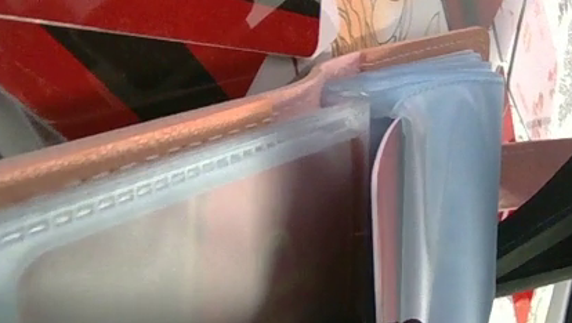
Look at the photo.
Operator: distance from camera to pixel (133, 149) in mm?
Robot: 65
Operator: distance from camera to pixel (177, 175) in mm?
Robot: 64
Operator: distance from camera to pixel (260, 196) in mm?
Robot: 74
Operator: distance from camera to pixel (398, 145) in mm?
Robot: 97
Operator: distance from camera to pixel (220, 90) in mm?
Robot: 82
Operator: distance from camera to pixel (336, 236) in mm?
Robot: 90
